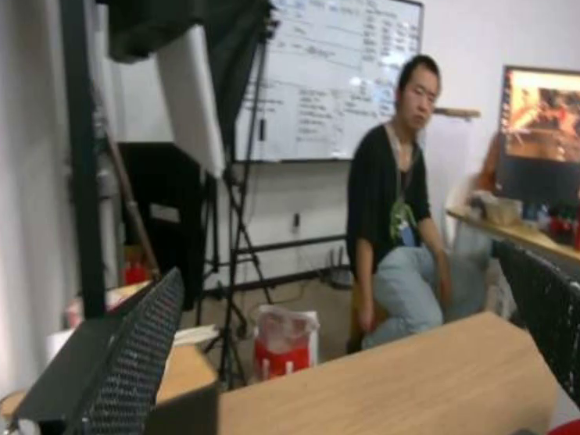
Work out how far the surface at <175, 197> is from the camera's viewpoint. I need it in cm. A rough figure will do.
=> Estimated at 228 cm.
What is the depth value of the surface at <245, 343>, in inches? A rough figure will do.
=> Close to 84 in.
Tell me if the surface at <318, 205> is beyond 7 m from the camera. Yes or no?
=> No.
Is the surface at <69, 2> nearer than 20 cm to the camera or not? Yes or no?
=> No.
